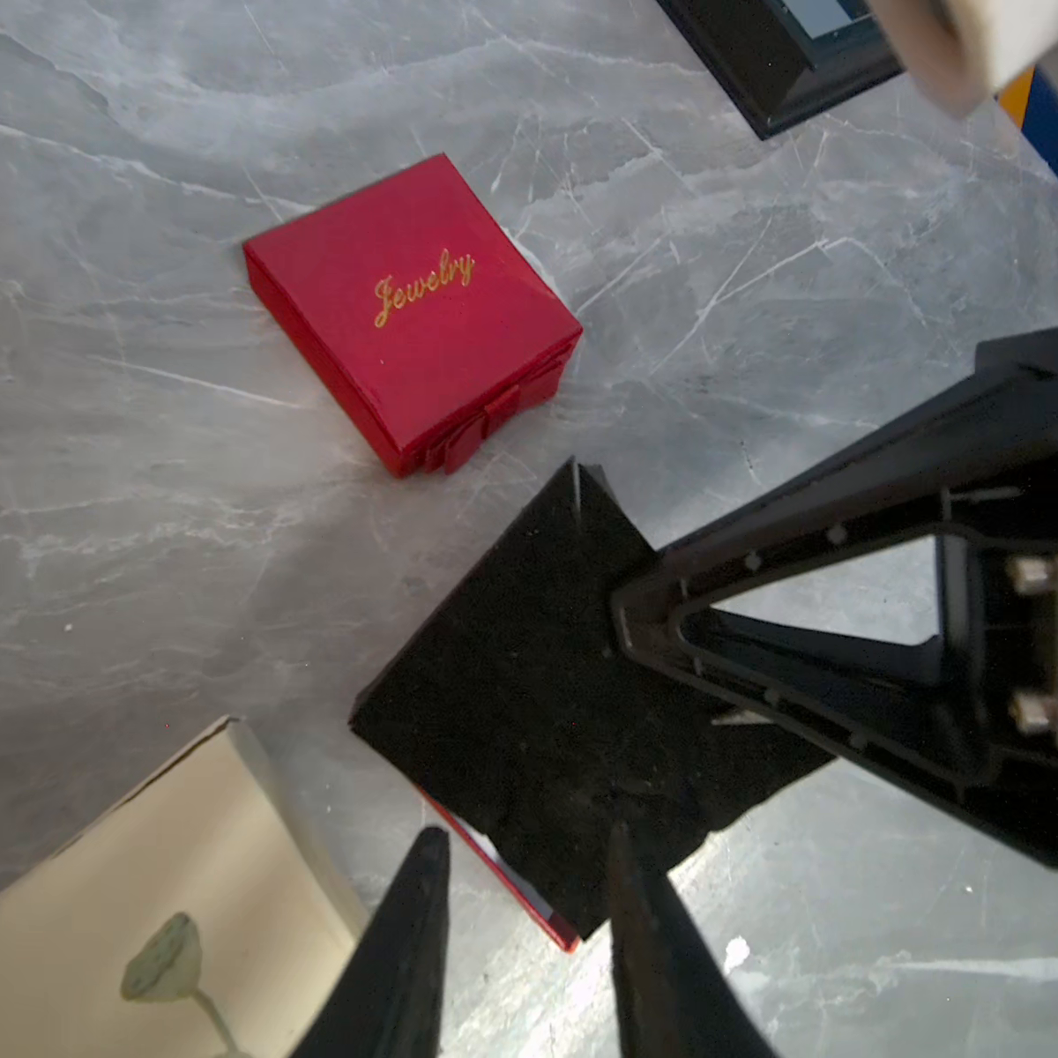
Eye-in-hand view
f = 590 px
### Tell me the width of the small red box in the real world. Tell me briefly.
Just about 85 millimeters.

